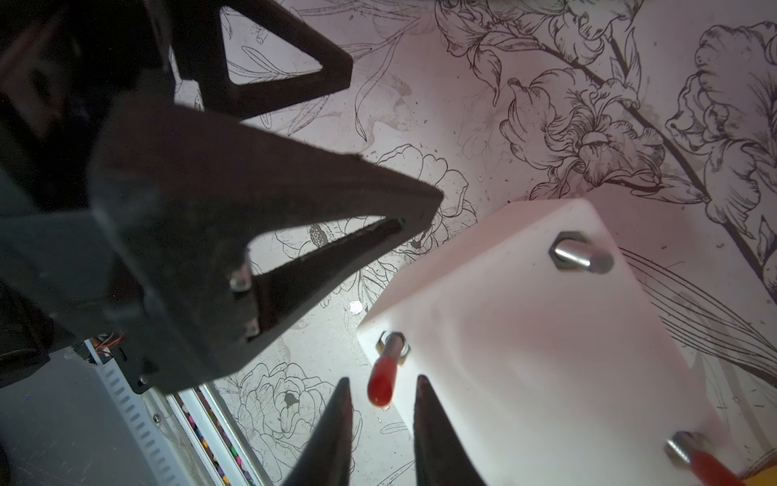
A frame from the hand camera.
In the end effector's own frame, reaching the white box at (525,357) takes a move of 5.6 centimeters to the right, 0.0 centimeters up and 1.5 centimeters forward.
